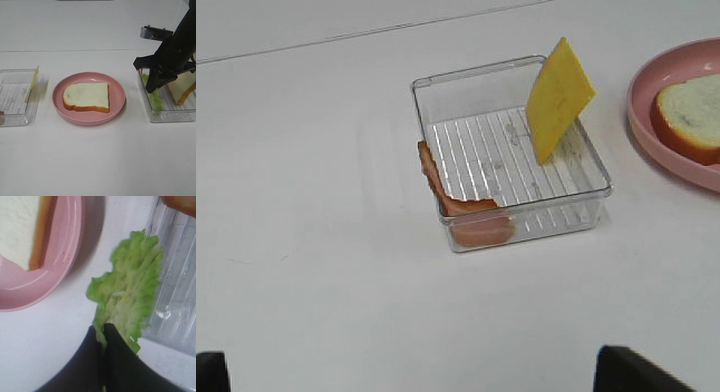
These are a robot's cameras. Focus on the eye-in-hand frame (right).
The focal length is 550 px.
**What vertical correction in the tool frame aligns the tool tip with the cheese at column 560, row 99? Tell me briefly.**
Nudge it 1.8cm up.

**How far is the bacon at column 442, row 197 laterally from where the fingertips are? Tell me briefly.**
3.0cm right, approximately.

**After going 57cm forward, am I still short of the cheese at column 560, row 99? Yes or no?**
No

